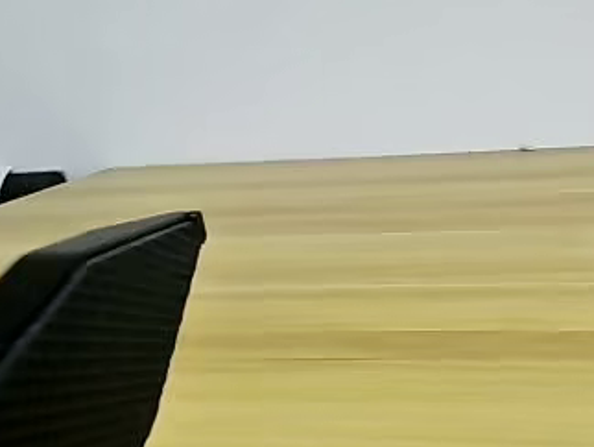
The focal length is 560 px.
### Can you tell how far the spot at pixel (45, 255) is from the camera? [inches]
3.0

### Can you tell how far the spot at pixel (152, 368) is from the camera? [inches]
3.6

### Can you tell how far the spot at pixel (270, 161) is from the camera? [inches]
31.2

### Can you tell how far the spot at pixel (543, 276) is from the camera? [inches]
14.8

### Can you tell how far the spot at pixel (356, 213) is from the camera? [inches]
21.6

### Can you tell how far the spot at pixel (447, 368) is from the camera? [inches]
11.8

